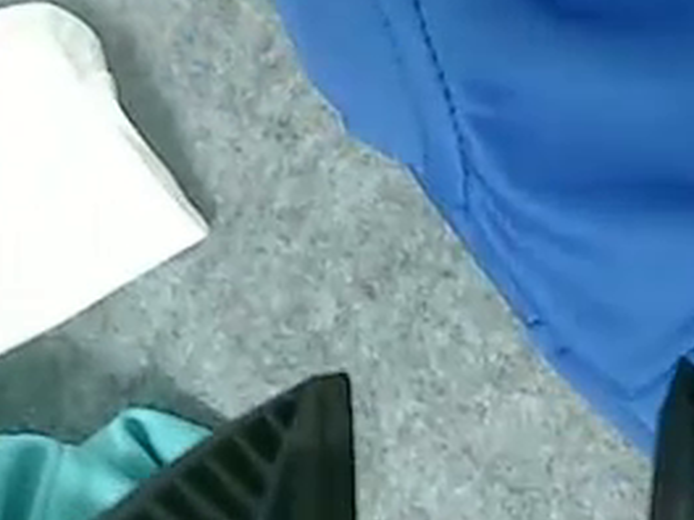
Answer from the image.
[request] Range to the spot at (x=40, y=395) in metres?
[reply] 0.285 m
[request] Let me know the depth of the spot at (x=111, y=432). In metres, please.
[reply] 0.263 m
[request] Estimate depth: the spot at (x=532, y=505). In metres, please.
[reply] 0.252 m
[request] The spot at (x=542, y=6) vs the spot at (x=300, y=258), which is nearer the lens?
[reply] the spot at (x=542, y=6)
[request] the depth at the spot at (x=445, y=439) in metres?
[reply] 0.256 m
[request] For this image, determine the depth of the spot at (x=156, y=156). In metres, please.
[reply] 0.268 m
